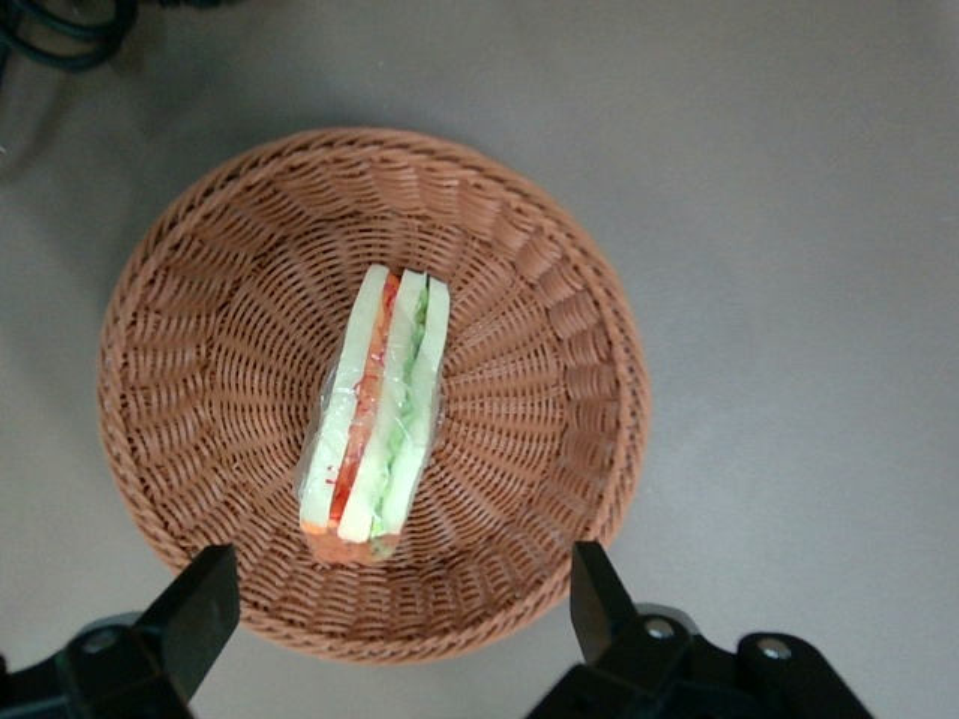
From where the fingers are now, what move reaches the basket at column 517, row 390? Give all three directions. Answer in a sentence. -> It's 33 mm right, 9 mm up and 183 mm forward.
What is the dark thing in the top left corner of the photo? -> A coiled dark cable
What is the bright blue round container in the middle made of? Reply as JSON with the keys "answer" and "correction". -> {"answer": "It looks like woven wicker.", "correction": "The round container is brown, not bright blue."}
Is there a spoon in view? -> No, there is no spoon in view.
